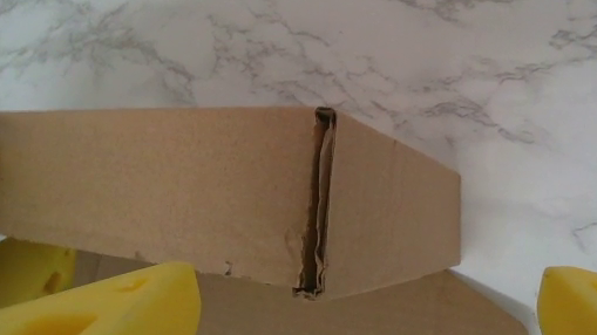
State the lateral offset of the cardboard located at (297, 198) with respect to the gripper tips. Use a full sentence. Measured sideways from the fingers, the position of the cardboard located at (297, 198) is 19 mm to the left.
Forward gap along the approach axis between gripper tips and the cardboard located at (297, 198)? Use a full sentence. The remaining forward travel before the fingers are even with the cardboard located at (297, 198) is 29 mm.
